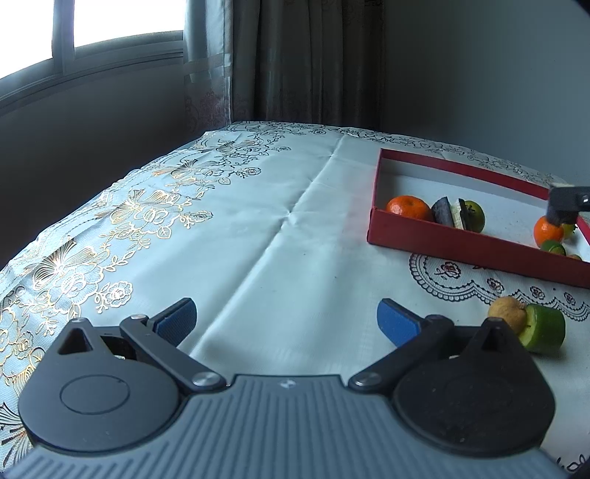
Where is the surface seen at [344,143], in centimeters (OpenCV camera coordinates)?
(10.3, -16.4, 47.3)

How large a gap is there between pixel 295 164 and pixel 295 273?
0.225m

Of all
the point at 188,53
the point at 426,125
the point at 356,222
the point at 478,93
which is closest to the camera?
the point at 356,222

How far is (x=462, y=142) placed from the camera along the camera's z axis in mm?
999

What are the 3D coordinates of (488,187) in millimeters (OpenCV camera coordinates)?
(291, -68, 316)

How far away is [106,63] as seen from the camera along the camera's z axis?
0.513m

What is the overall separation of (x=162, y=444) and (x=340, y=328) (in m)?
0.136

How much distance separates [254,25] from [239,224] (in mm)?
634

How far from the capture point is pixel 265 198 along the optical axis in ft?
0.980

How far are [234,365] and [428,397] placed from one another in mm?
113

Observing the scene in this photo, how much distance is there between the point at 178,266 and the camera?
206 mm

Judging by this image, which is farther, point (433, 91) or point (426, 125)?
point (426, 125)

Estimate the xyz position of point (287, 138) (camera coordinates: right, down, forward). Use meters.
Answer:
(0.000, -0.179, 0.493)

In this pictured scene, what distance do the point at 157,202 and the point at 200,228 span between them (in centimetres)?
9.0

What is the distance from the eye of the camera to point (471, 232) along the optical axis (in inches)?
7.38

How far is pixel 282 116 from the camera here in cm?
76.6

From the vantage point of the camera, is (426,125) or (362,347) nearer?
(362,347)

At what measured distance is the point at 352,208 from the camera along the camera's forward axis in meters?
0.281

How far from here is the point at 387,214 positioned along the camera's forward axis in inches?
8.26

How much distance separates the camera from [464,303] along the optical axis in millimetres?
170

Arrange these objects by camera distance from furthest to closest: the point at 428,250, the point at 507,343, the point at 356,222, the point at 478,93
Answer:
the point at 478,93 > the point at 356,222 > the point at 428,250 > the point at 507,343

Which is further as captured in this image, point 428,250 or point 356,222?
point 356,222

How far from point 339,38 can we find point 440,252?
2.986ft
